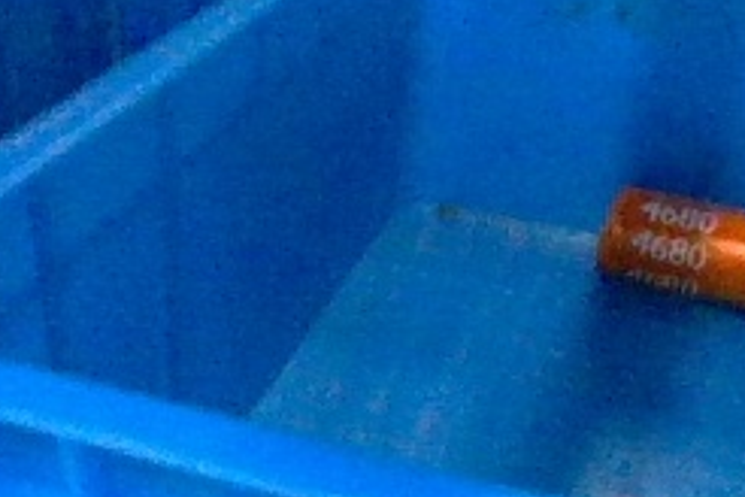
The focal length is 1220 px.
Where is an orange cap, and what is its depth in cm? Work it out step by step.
Location: (676, 243)
Opposite edges: (677, 291), (698, 200)
Span in the image = sqrt((698 - 677)^2 + (291 - 200)^2) = 93 px
True span ≈ 4.4 cm
Depth = focal length * true span / span in the image = 1220 * 4.4 / 93 = 57.7 cm
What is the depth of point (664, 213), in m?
0.570
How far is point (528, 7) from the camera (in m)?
0.572
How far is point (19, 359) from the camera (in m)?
0.282
